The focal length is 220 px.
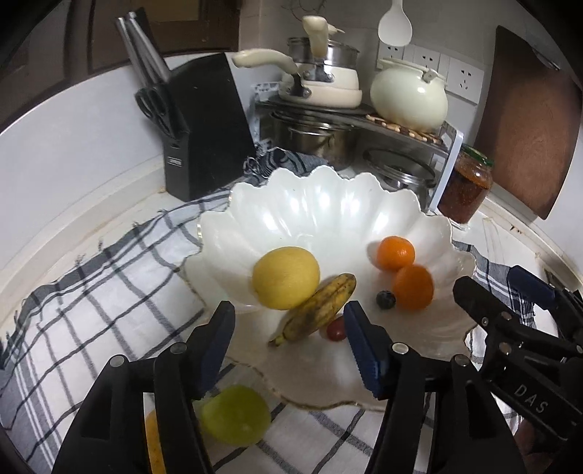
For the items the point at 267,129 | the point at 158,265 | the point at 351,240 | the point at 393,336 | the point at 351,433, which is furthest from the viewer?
the point at 267,129

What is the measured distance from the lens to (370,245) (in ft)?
0.902

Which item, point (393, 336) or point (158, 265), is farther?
point (158, 265)

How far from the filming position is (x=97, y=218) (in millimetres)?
273

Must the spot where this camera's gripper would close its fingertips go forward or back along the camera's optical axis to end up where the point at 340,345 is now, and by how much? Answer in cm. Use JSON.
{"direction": "forward", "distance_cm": 5.1}

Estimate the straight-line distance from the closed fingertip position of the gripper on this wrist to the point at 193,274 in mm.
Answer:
80

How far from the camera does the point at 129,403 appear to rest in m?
0.047

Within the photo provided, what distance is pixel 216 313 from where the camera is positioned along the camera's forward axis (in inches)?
3.89

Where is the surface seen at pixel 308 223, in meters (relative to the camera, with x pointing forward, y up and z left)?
(0.287, 0.031, -0.026)

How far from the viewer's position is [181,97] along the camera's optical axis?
0.215m

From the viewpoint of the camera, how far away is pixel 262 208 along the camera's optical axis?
261mm

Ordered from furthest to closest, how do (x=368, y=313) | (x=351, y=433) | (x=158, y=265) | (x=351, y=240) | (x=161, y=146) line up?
(x=161, y=146) → (x=351, y=240) → (x=158, y=265) → (x=368, y=313) → (x=351, y=433)

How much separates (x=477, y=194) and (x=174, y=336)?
502 millimetres

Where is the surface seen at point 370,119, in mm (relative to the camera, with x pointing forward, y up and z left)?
(340, 231, -147)

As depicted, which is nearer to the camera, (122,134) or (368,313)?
(368,313)

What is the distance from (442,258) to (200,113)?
1.191 feet

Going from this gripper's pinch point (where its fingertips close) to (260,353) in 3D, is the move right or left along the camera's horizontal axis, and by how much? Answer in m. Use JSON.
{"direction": "left", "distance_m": 0.021}

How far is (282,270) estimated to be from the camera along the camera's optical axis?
178mm

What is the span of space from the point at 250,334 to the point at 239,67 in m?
0.314

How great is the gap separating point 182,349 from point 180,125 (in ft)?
0.961

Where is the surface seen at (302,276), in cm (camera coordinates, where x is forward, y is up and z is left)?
(18.2, -2.3, -1.2)

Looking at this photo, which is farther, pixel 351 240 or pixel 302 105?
pixel 302 105

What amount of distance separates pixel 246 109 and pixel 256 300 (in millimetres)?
380

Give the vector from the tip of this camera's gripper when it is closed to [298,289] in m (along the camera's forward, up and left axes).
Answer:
(0.050, 0.001, -0.008)

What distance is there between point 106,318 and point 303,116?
44.2cm

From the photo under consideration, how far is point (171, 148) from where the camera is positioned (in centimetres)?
29.2

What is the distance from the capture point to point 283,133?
1.325ft
